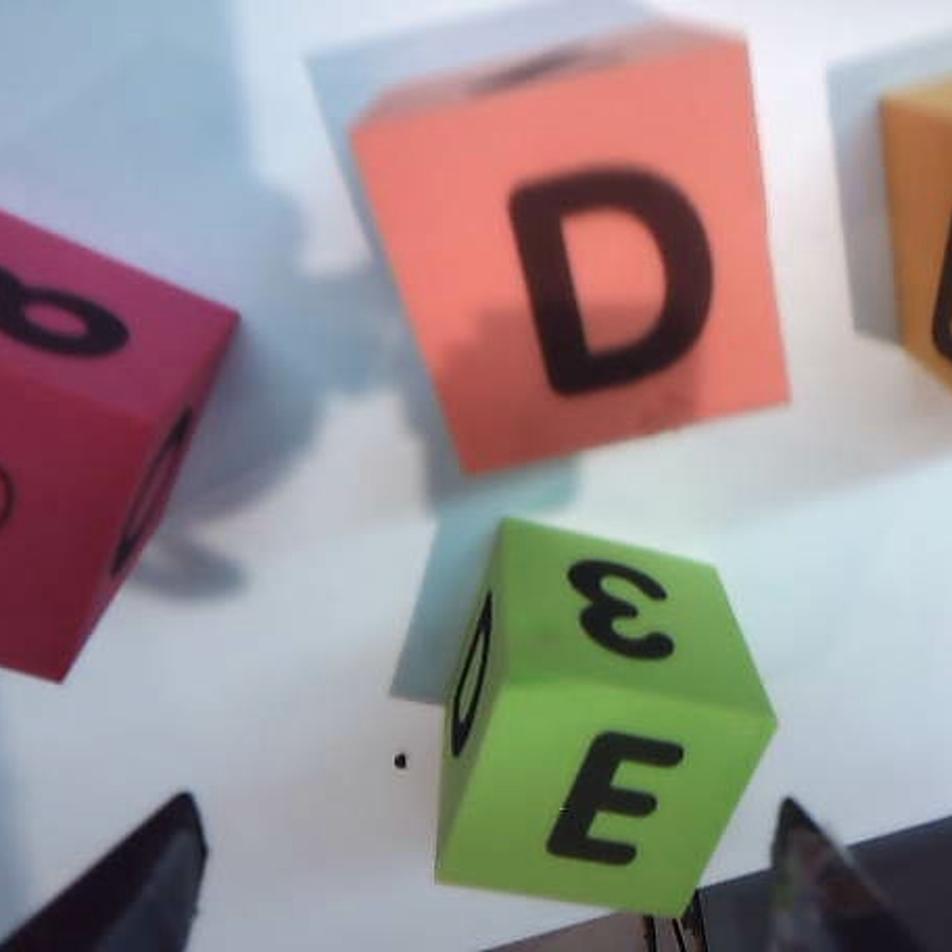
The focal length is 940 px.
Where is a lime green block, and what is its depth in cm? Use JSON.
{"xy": [608, 721], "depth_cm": 16.1}
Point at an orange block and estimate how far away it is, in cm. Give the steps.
Location: (566, 199)
Endpoints: (399, 287), (763, 201)
Span in the image = sqrt((763 - 399)^2 + (287 - 201)^2) = 374 px
True span ≈ 4.9 cm
Depth = focal length * true span / span in the image = 940 * 4.9 / 374 = 12.3 cm
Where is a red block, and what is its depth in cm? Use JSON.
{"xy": [55, 368], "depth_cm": 13.1}
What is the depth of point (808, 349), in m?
0.188
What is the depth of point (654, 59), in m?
0.115
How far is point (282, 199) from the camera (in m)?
0.167
